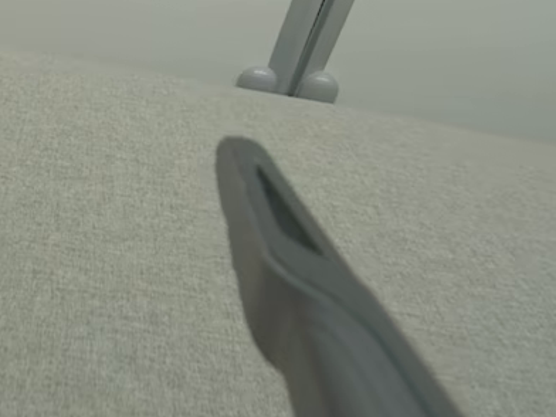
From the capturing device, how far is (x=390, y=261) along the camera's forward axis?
32.1 cm

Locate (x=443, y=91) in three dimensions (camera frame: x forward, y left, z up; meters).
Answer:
(0.797, -0.173, 0.127)

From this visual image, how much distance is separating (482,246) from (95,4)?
461 mm

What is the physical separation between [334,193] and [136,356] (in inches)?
5.82

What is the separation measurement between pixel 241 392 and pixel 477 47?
0.610 metres

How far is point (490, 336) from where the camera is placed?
30.2 cm

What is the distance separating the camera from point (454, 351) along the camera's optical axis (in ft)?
0.951

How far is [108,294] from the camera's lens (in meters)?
0.253

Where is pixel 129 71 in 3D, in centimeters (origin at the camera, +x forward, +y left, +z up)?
(40.7, 8.7, 8.1)

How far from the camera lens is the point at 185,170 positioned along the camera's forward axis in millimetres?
331

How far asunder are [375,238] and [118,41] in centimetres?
45.1

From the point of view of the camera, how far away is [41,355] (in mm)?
224

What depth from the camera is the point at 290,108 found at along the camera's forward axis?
1.387ft

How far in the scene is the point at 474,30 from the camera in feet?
2.473

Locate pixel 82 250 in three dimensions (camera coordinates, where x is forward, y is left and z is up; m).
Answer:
(0.265, 0.075, -0.017)

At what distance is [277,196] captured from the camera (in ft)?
0.308
